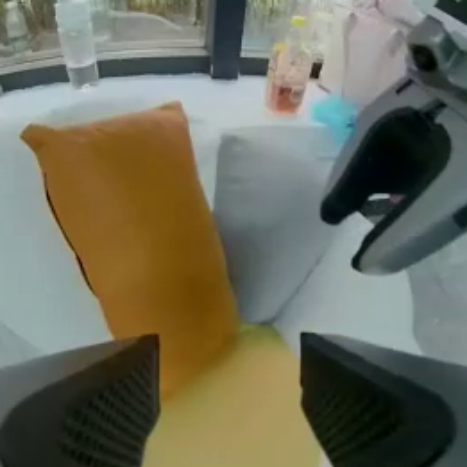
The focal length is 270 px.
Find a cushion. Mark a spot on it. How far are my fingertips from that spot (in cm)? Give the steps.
Where the fingertips would meet: at (252, 330), depth ≈ 11.0 cm
Cushion: at (129, 233), depth ≈ 29.2 cm
Ahead = object depth − fingertip depth = 29.2 − 11.0 = 18.2 cm
Right of the fingertips ≈ -12.5 cm
Down from the fingertips ≈ -2.3 cm
Distance = √(ahead² + right² + down²) = √(18.2² + (-12.5)² + (-2.3)²) = 22.2 cm
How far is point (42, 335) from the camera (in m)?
0.316
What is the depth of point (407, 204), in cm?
12.6
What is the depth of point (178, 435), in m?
0.299
